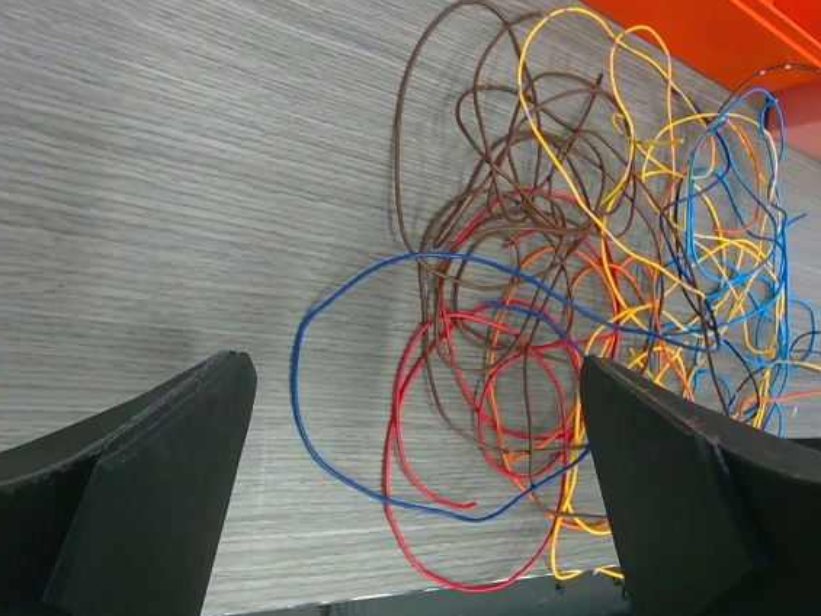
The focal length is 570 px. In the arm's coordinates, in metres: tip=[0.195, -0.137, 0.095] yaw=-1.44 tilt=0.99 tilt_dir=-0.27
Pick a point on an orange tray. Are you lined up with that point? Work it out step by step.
Orange tray: at (797, 5)
Where the gripper would land if it went straight down: (305, 350)
Error right in the picture ≈ 0.316 m
Error up in the picture ≈ 0.210 m
Picture right, in the arm's axes = (cos(yaw), sin(yaw)) = (cos(-1.44), sin(-1.44)) = (0.130, -0.991)
Picture up, in the arm's axes = (-sin(yaw), cos(yaw)) = (0.991, 0.130)
Move = error right * picture right + error up * picture up = 0.316 * (0.130, -0.991) + 0.210 * (0.991, 0.130) = (0.249, -0.286) m
New position = tip + move = (0.195, -0.137) + (0.249, -0.286) = (0.444, -0.423) m
Length of the move = sqrt(0.249^2 + (-0.286)^2) = 0.379 m
Lined up (within 0.02 m)? 0.379 >= 0.02, so no
